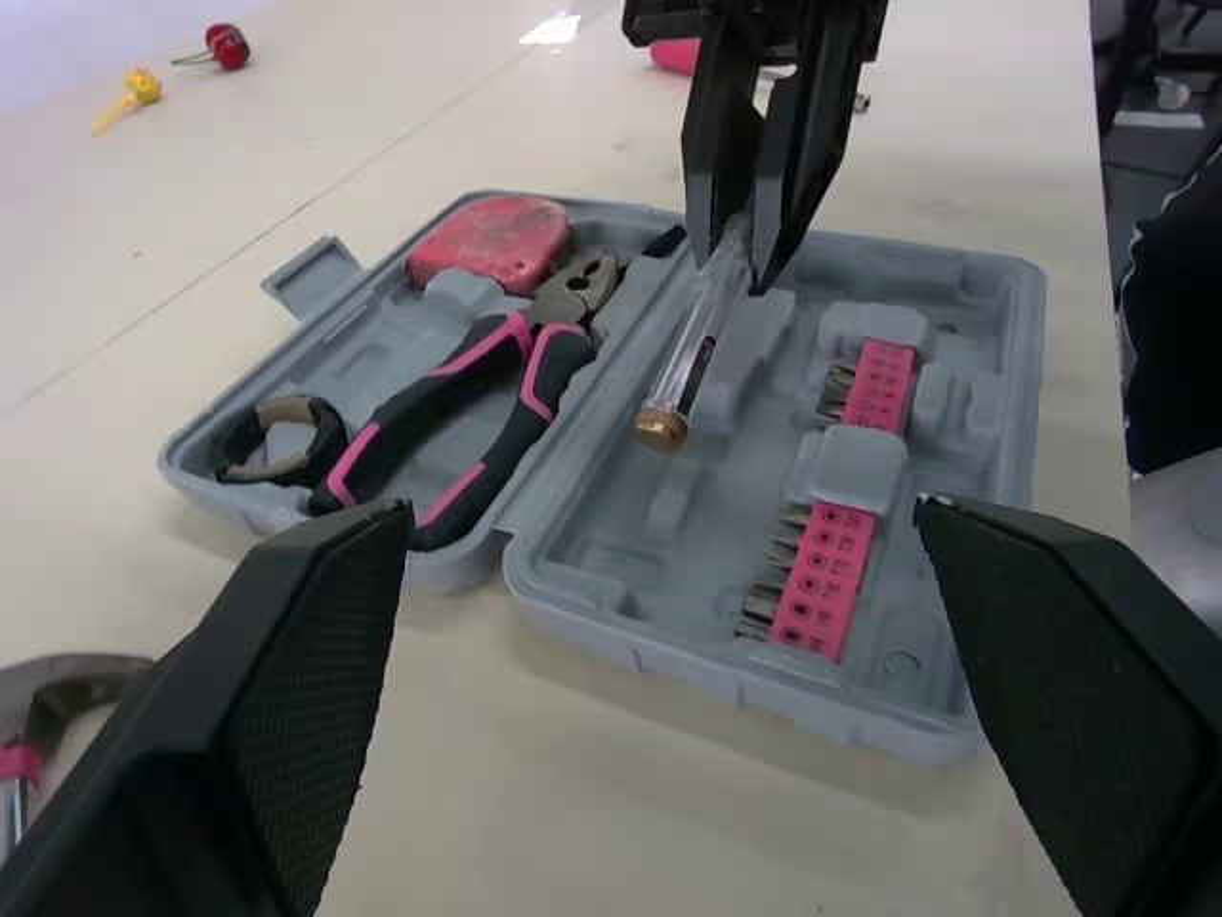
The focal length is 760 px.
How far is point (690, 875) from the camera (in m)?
0.154
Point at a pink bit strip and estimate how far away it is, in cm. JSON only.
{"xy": [841, 554], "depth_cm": 18.3}
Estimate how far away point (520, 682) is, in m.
0.190
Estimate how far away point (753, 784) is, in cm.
16.6
